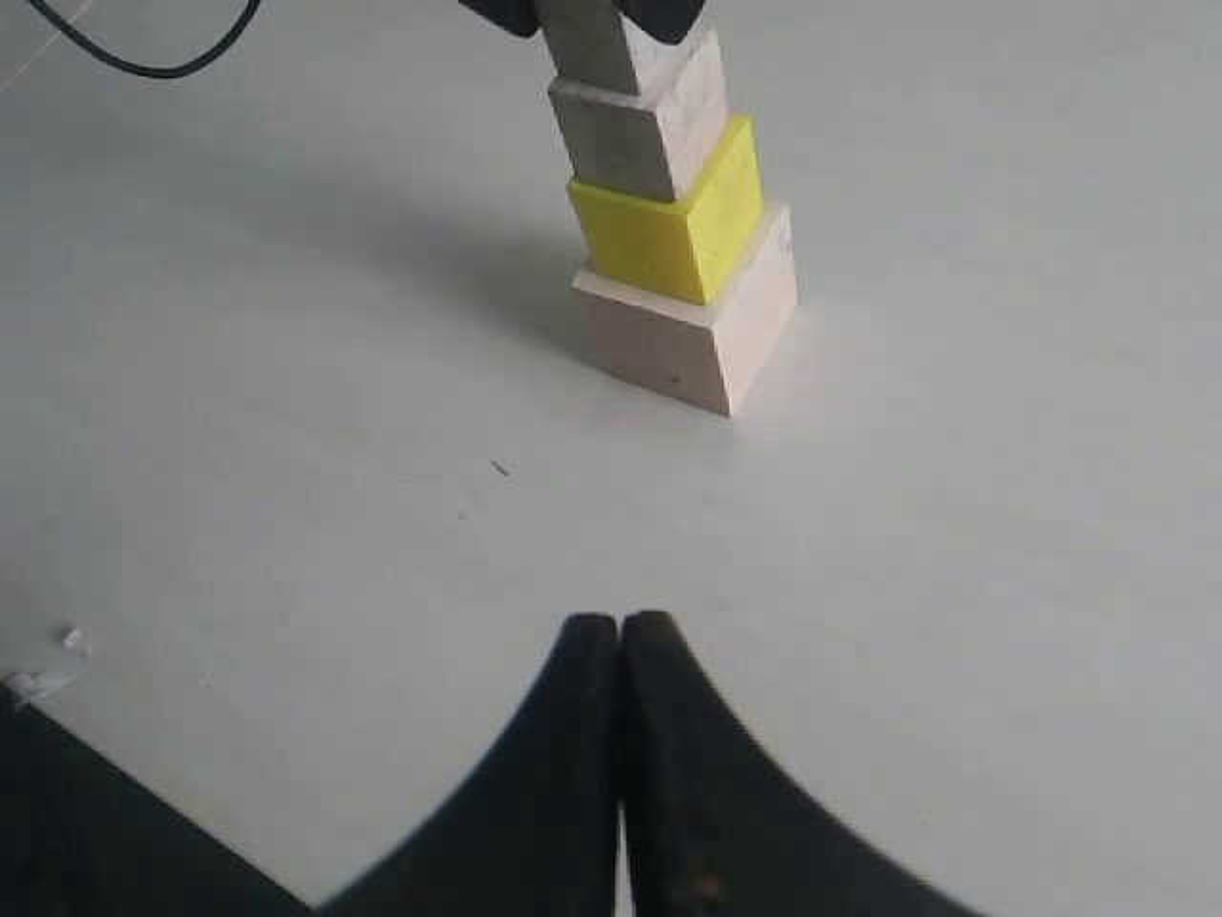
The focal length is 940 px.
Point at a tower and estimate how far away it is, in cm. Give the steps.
Pixel: (688, 325)
Opposite edges: (577, 215), (762, 189)
Apparent size = √((762 − 577)² + (215 − 189)²) = 187 px
Physical size ≈ 8.7 cm
Distance = focal length × physical size / apparent size = 940 × 8.7 / 187 = 43.7 cm
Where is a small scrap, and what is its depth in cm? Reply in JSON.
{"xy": [48, 669], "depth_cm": 50.7}
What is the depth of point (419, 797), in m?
0.427
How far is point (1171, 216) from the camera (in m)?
0.495
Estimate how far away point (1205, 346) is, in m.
0.453
